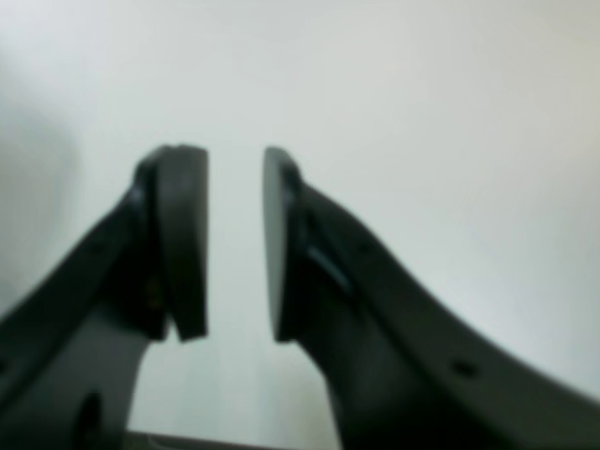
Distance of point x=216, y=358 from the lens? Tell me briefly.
Roughly 17.8 cm from the viewpoint.
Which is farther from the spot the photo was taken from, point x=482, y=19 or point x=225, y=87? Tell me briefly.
Farther: point x=482, y=19
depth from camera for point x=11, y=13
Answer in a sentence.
Its depth is about 16.3 cm.
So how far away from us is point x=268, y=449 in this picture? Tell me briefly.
Depth: 18.2 cm.
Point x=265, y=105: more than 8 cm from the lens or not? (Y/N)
Y.
